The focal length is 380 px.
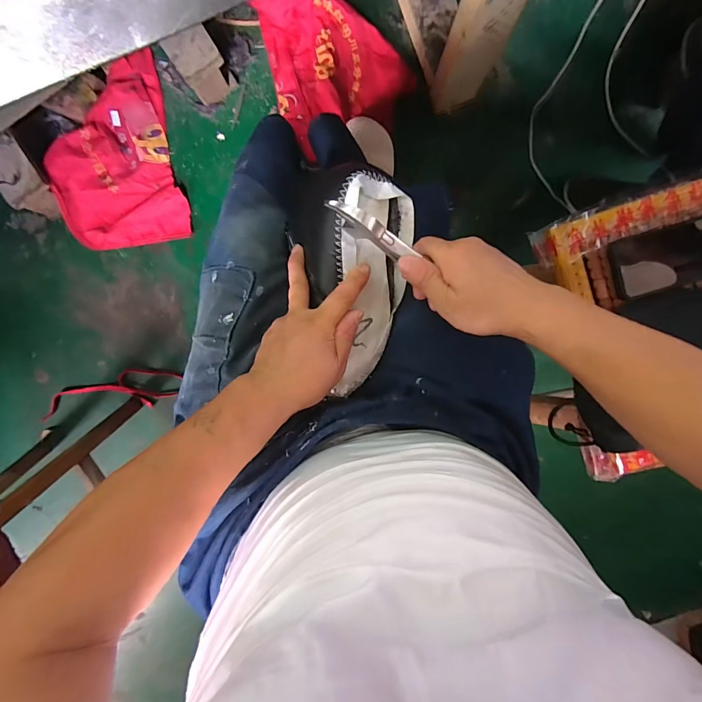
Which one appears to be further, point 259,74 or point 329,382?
point 259,74

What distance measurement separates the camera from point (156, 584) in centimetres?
26.6

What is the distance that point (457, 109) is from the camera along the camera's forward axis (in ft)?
2.877

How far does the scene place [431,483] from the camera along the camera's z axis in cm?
28.0

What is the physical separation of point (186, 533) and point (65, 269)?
91.2 centimetres

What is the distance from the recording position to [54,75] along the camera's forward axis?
0.909ft

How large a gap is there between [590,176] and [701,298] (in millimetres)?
490

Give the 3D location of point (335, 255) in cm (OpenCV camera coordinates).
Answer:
(-1.5, -9.1, 36.0)

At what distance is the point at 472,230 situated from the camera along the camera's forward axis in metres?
0.921

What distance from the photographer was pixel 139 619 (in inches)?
39.63

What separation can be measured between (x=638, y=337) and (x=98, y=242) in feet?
3.365

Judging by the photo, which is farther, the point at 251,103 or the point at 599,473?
the point at 251,103

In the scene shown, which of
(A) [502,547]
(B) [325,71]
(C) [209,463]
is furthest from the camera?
(B) [325,71]

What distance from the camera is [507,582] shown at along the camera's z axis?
0.741ft

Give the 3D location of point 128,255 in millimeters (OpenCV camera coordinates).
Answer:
(-528, -226, 891)

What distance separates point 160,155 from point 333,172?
671mm

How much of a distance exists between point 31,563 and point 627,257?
51.83 inches

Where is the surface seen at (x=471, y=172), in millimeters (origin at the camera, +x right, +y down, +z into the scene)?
(287, -427, 901)

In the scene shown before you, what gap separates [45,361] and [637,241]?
155.1cm

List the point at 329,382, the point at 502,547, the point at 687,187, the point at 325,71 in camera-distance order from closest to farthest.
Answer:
the point at 502,547 < the point at 329,382 < the point at 687,187 < the point at 325,71

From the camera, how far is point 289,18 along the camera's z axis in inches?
32.73

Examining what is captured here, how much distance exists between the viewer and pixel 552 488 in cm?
95.6

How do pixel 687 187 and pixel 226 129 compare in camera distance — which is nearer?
pixel 687 187
